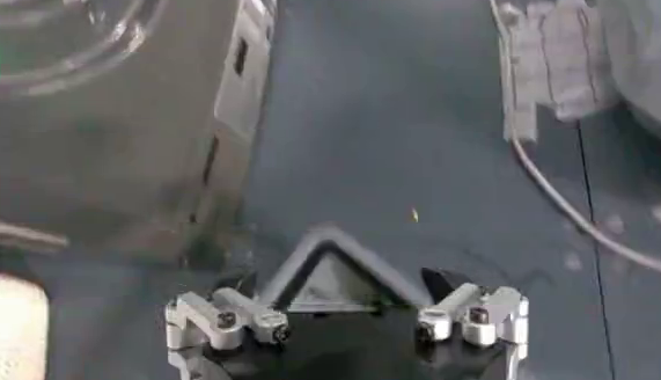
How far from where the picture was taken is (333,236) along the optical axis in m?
0.371

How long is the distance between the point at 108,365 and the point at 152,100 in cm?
57.4

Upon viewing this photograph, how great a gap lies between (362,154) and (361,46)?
228 mm

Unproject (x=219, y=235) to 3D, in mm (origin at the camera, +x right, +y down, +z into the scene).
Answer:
(-203, 83, 693)

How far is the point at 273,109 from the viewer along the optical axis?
782 millimetres

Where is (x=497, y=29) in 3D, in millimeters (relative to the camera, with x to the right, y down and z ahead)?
(285, -275, 652)

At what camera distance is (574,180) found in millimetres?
541

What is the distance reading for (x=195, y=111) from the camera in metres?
0.592

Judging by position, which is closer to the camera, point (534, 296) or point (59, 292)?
point (534, 296)

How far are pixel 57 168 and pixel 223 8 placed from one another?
0.373 meters

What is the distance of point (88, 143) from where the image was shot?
43.2 cm

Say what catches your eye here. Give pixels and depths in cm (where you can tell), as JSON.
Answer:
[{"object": "white cable", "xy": [557, 192]}, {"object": "dark floor", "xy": [418, 110], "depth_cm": 66.4}]

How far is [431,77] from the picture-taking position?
2.207 feet

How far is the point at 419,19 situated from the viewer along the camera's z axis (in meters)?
0.716

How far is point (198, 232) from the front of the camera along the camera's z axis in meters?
0.642

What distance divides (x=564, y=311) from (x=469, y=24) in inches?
19.11

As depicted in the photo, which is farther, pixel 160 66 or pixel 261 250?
pixel 261 250

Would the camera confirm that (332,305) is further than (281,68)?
No
